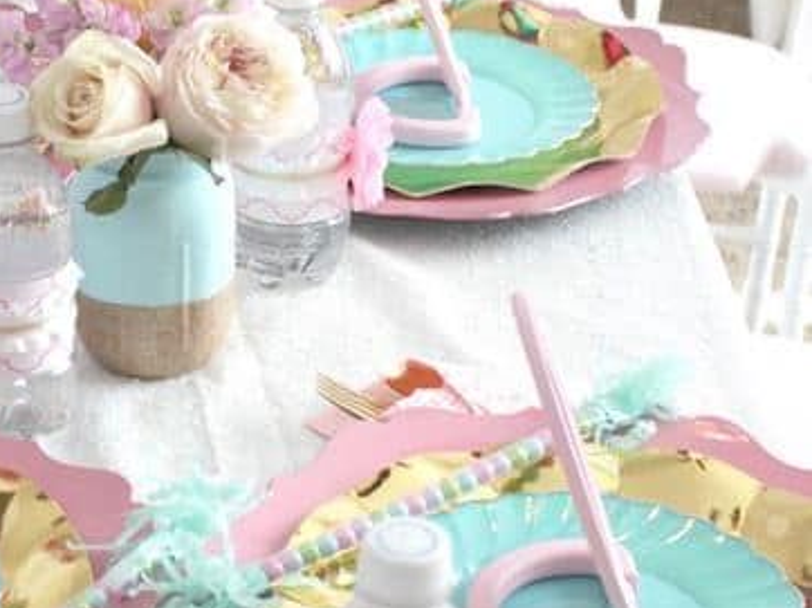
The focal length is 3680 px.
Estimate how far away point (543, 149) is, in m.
1.945
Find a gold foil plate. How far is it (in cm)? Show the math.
Position in the image: (620, 478)
Endpoints: (297, 532), (804, 591)
Apparent size = sqrt((804 - 297)^2 + (591 - 532)^2) = 510 px
Real size: about 22.4 cm
Distance = focal length * real size / apparent size = 3680 * 22.4 / 510 = 161.6 cm
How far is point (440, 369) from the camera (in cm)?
174.5
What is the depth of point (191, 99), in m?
1.619
